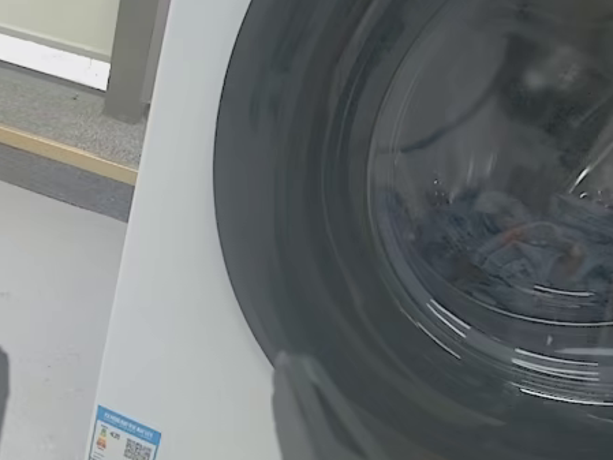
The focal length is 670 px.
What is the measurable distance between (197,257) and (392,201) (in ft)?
0.49

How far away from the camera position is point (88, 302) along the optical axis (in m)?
1.02

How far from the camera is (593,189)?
1.618 feet

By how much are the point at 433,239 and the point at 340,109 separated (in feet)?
0.40

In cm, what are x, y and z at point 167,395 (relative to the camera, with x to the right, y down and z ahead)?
(-12.4, 15.0, 58.4)

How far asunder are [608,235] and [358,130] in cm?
18.3

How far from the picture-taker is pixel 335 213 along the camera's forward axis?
1.589ft

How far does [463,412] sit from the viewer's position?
500 millimetres

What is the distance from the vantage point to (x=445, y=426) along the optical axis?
1.640 feet

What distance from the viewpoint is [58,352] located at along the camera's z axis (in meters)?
0.89

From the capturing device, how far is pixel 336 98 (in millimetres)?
457

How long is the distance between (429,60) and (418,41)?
0.01 meters

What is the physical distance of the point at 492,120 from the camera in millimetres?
481

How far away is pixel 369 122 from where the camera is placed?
476mm

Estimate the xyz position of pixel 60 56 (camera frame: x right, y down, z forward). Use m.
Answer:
(-0.587, -0.422, 1.565)

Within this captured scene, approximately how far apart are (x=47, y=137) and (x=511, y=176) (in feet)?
3.40

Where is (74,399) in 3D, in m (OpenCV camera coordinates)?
(-0.298, 0.220, 0.816)

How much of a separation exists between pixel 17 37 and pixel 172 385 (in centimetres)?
131.0
